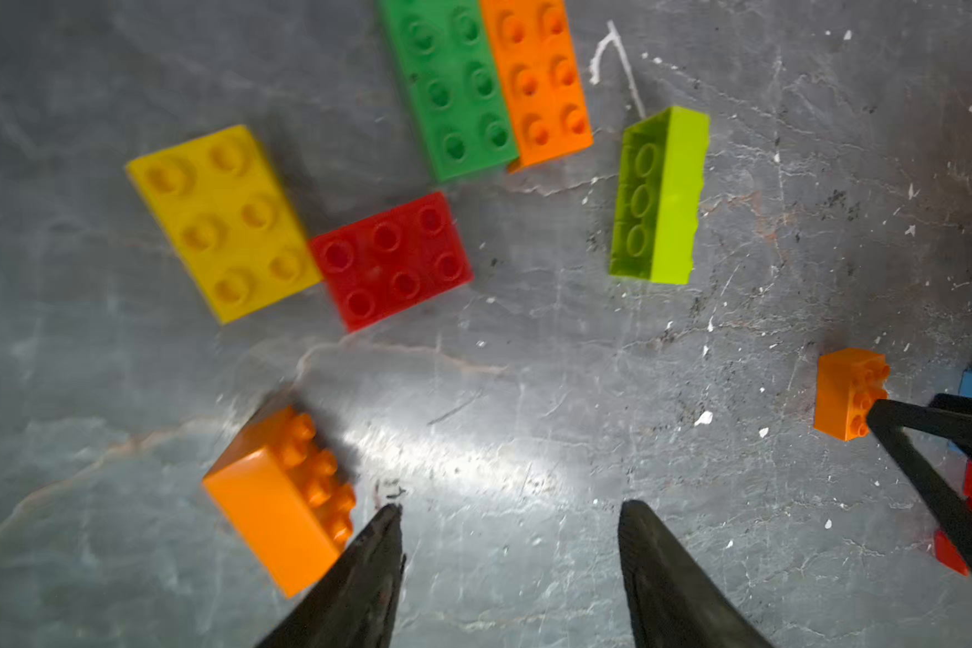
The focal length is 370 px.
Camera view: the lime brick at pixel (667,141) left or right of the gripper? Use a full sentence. In this image, the lime brick at pixel (667,141) sits on the gripper's right.
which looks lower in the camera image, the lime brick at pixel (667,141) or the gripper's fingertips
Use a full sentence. The gripper's fingertips are lower in the camera image.
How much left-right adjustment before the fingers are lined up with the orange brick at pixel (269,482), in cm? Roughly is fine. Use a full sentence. Measured sideways from the fingers, the position of the orange brick at pixel (269,482) is 8 centimeters to the left.
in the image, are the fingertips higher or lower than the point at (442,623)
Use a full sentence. The fingertips are higher in the image.
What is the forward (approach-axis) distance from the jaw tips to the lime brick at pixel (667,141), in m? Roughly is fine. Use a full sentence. Measured along the approach axis, the fingertips are short of the lime brick at pixel (667,141) by 0.10 meters.
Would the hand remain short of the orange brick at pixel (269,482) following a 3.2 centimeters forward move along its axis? no
